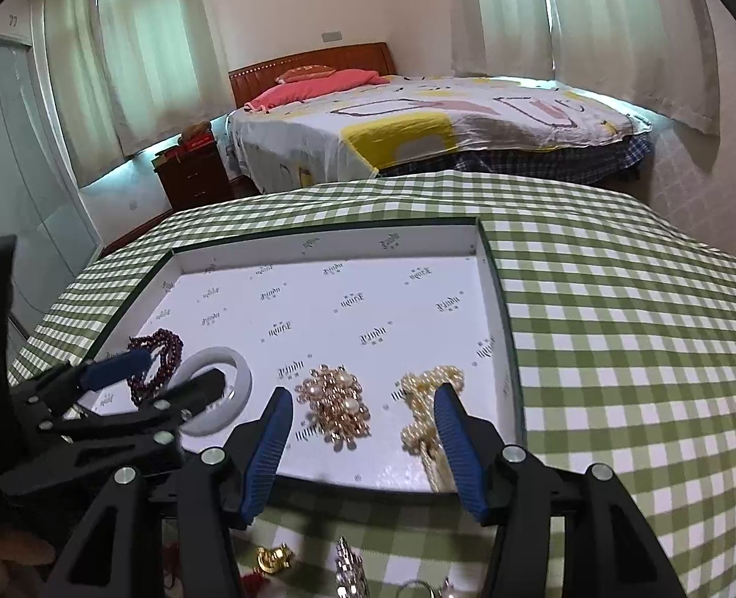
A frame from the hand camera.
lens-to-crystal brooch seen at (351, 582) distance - 10.0 centimetres
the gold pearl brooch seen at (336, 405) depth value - 16.7 centimetres
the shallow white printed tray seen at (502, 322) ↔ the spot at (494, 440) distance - 10.9 centimetres
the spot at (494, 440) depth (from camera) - 7.5 centimetres
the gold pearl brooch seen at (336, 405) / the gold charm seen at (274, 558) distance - 9.1 centimetres
